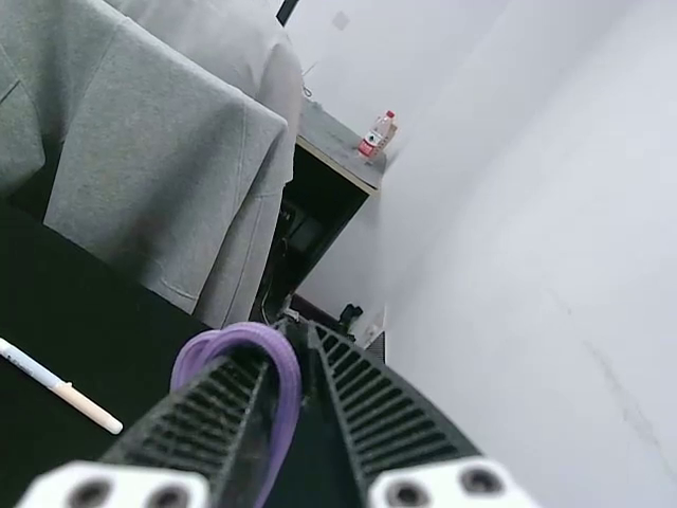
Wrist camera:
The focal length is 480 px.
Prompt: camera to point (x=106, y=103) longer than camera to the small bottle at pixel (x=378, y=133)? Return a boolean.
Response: False

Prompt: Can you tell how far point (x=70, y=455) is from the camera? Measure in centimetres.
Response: 41.3 cm

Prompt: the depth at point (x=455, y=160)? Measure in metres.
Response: 1.752 m

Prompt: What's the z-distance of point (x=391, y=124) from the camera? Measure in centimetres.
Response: 192.2 cm

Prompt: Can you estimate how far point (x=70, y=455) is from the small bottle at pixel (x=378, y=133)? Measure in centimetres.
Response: 170.3 cm

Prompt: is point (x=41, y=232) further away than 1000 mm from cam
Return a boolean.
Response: False

